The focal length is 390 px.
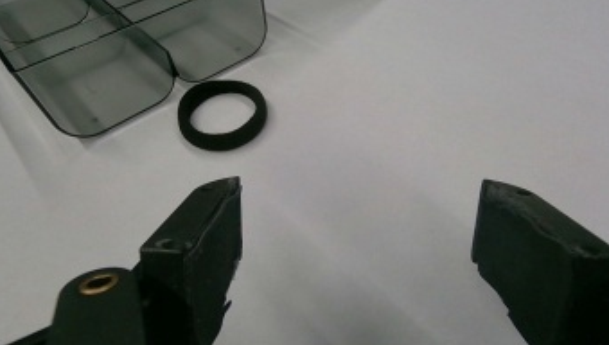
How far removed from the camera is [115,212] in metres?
0.16

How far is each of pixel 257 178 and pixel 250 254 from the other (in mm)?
36

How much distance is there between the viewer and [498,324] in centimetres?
12.3

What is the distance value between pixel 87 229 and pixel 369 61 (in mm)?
164

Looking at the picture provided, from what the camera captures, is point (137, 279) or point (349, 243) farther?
point (349, 243)

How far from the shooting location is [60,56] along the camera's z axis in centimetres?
16.3

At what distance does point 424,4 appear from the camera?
0.858ft

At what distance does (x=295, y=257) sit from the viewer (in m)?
0.14

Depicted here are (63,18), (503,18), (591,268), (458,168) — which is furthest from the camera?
(63,18)

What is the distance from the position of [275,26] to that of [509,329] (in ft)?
0.70

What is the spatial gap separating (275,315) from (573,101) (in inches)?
6.93

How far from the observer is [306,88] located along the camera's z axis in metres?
0.21

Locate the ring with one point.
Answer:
(221,115)

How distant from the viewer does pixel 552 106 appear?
0.19 m

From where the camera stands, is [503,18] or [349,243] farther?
[503,18]

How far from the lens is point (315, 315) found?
0.426 ft

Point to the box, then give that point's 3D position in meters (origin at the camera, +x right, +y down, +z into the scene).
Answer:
(119, 40), at (-0.082, -0.059, 0.175)

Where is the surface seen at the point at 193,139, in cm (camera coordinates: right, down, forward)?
(-5.2, -1.5, 18.4)

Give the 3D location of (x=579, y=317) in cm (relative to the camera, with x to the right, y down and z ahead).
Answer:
(4.7, 2.5, 6.4)
